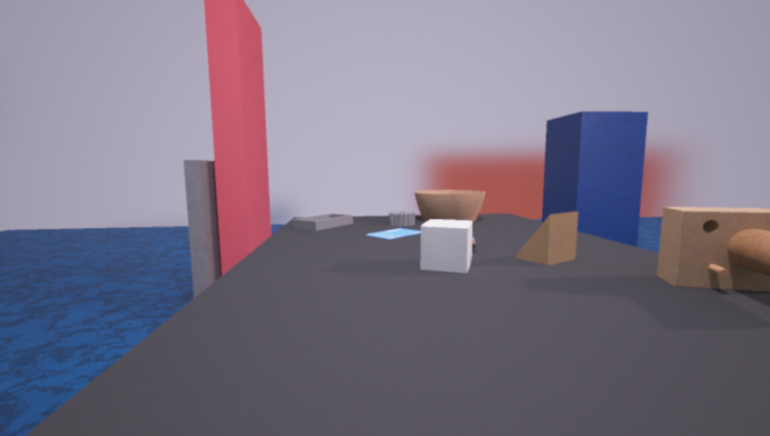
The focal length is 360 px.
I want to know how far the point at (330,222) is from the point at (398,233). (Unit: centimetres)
14.3

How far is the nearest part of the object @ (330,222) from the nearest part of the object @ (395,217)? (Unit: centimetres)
7.4

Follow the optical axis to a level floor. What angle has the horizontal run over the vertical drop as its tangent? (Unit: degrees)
83

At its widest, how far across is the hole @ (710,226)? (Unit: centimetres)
1.2

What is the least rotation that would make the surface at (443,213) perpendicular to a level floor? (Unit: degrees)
20

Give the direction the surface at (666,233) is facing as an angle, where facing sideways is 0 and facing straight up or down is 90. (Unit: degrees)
0

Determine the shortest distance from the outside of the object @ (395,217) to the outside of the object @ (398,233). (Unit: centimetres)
3.1

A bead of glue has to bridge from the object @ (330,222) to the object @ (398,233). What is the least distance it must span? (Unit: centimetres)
10.1

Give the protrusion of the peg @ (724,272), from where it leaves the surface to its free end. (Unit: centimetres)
1.6

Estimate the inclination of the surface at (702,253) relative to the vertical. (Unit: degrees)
0

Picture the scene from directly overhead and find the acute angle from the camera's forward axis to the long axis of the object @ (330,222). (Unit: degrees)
33

